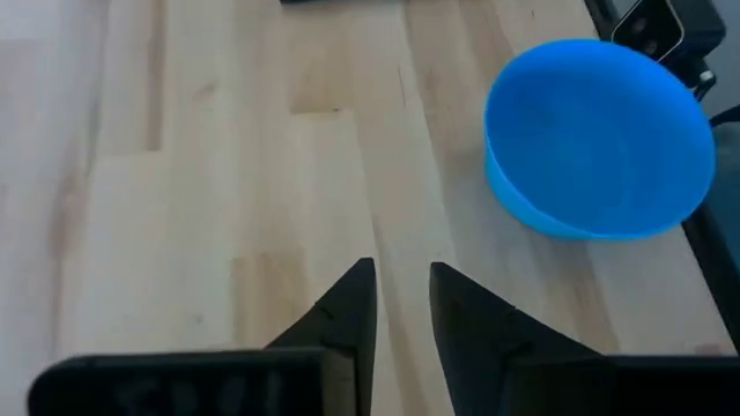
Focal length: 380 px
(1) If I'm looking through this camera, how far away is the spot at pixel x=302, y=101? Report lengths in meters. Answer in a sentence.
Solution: The depth of the spot at pixel x=302, y=101 is 0.261 meters.
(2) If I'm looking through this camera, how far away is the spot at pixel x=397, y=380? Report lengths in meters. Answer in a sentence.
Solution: The depth of the spot at pixel x=397, y=380 is 0.203 meters.
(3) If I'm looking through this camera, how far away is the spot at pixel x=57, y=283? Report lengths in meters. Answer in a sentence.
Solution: The depth of the spot at pixel x=57, y=283 is 0.219 meters.
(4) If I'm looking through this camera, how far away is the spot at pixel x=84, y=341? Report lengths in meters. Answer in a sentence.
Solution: The depth of the spot at pixel x=84, y=341 is 0.209 meters.
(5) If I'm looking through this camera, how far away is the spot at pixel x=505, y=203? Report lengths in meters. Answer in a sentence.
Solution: The depth of the spot at pixel x=505, y=203 is 0.220 meters.
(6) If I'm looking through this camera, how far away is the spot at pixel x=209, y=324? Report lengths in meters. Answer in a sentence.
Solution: The depth of the spot at pixel x=209, y=324 is 0.212 meters.
